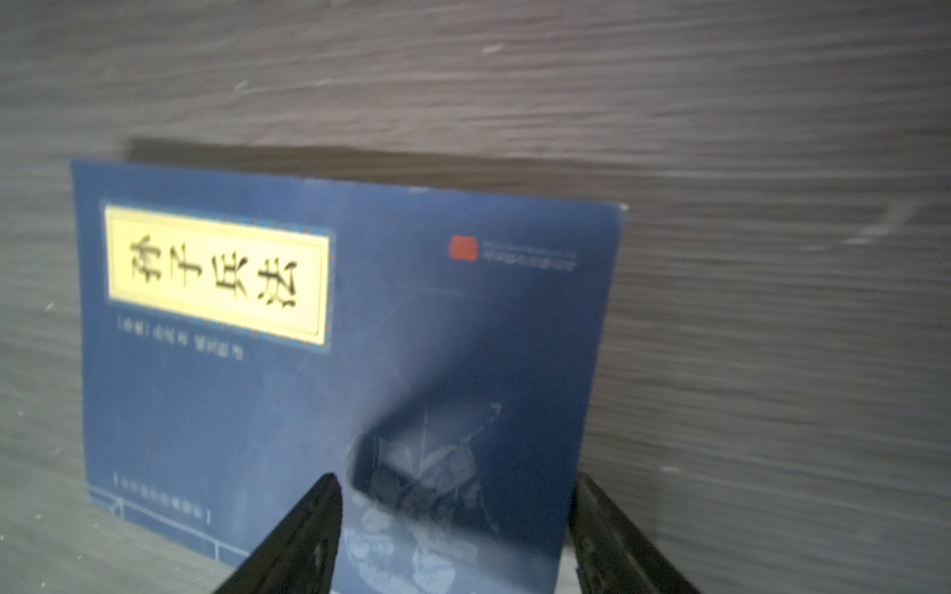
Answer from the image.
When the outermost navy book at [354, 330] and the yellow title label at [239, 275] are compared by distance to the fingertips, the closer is the outermost navy book.
